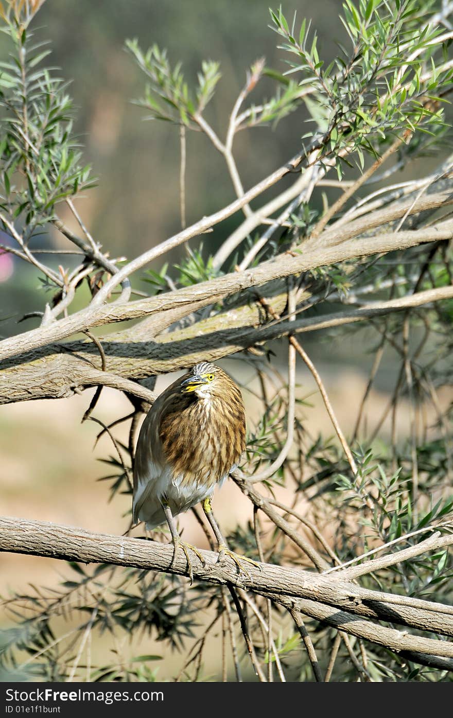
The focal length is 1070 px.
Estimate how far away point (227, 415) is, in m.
1.360
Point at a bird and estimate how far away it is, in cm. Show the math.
Position in the image: (188, 452)
Edges: (171, 563), (209, 363)
Apparent span = sqrt((209 - 171)^2 + (563 - 363)^2) = 204 px
True span: about 26.0 cm
Distance = focal length * true span / apparent span = 1070 * 26.0 / 204 = 136.4 cm
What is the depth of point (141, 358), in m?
1.376
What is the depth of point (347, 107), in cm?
131.4
